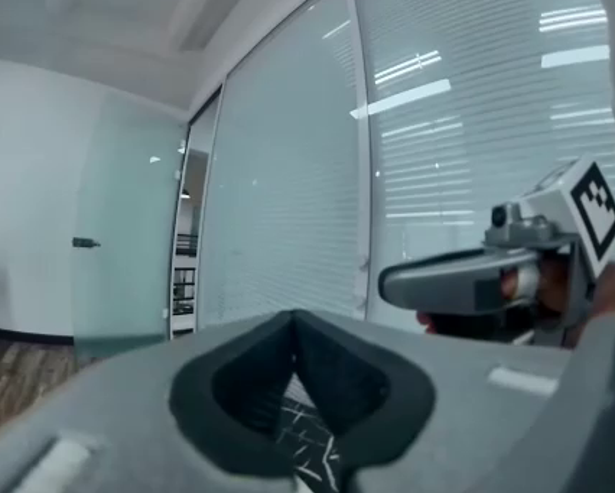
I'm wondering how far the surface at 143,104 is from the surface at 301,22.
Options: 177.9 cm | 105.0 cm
177.9 cm
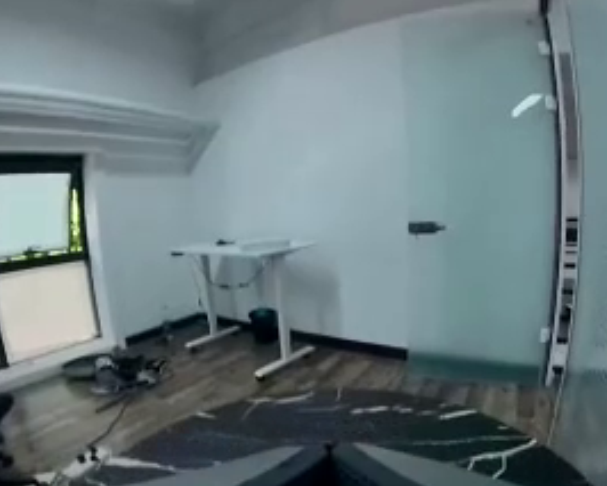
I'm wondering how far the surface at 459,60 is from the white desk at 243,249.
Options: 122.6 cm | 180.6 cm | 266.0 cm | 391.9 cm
180.6 cm
